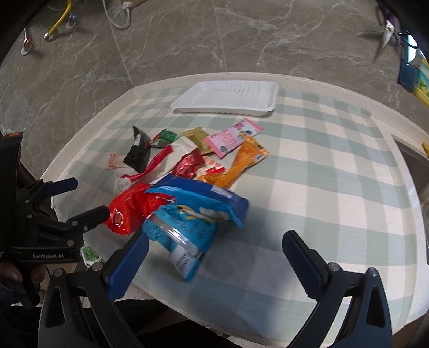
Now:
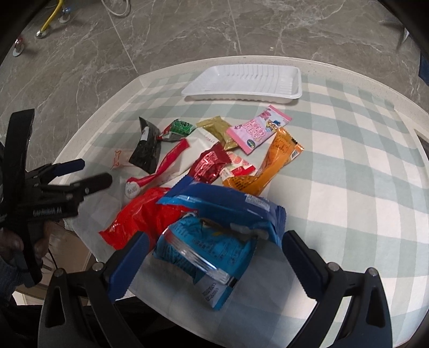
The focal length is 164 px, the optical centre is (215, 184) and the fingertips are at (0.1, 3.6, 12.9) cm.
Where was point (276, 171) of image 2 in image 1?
[241, 170]
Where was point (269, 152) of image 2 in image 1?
[237, 155]
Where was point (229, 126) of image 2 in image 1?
[206, 135]
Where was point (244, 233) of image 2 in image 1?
[210, 216]
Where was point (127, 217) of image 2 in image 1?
[120, 202]
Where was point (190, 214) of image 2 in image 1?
[169, 200]
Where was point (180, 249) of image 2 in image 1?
[159, 225]
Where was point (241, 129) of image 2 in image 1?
[216, 137]
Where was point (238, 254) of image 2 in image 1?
[205, 230]
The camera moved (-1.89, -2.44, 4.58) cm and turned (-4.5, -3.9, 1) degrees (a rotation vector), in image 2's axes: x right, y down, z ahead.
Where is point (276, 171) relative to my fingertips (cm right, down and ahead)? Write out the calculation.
In image 1: (241, 170)
Lens distortion: too large to triangulate
Estimated depth ≈ 18.0 cm
Right of the camera ≈ 7.0 cm
Down from the camera ≈ -1.6 cm
From the fingertips = (right, down, depth) - fingertips = (7.0, -1.6, 18.0) - (0.1, 3.6, 12.9) = (6.9, -5.2, 5.1) cm
Would closing now pinch that exact spot? no
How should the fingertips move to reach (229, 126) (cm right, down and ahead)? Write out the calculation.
In image 1: (206, 135)
Lens distortion: small
Corrected for the turn = (206, 135) rotated by (4.5, 3.9, -1) degrees = (216, 121)
Shift in x = 216 - 229 = -13 px
Pixels from centre = 216 - 215 = 1 px
Depth = (focal length × move right - pixels from centre × move ahead) / shift = (164 × (-1.89) - 1 × 4.58) / (-13) = (-309.96 - 4.58) / (-13) = -314.54 / (-13) = 24.2 cm
Right of the camera ≈ 2.2 cm
Down from the camera ≈ -9.0 cm
From the fingertips = (right, down, depth) - fingertips = (2.2, -9.0, 24.2) - (0.1, 3.6, 12.9) = (2.1, -12.6, 11.3) cm
Would closing now pinch that exact spot? no
